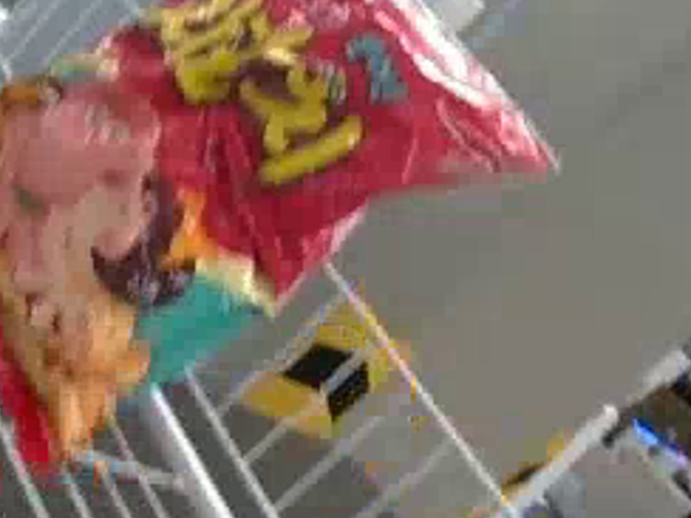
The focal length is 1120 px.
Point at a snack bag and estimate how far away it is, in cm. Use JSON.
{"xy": [120, 205], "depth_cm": 38.8}
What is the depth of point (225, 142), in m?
0.401
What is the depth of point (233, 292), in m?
0.405
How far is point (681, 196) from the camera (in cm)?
176.1
